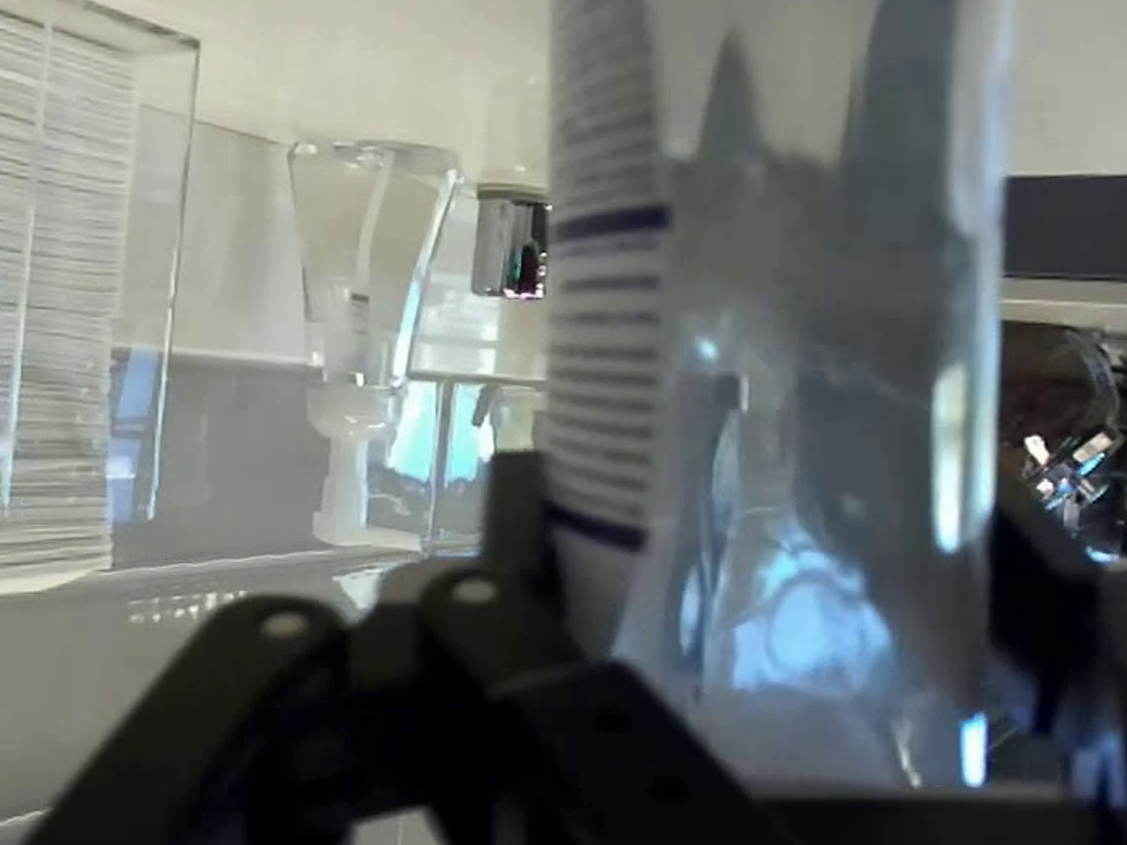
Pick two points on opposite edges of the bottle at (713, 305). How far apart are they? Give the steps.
True size ≈ 5.2 cm
Edge pixels: (547, 303), (998, 311)
Size in the image = √((998 - 547)² + (311 - 303)²) = 451 px
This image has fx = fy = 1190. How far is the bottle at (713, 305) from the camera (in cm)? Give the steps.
Distance = focal length · true size / size in the image = 1190 · 5.2 / 451 = 13.7 cm
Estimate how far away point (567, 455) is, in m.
0.144
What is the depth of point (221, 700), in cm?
10.5
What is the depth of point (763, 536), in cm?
13.4
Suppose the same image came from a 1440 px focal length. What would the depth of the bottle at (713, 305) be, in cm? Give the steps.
Distance = focal length · true size / size in the image = 1440 · 5.2 / 451 = 16.6 cm
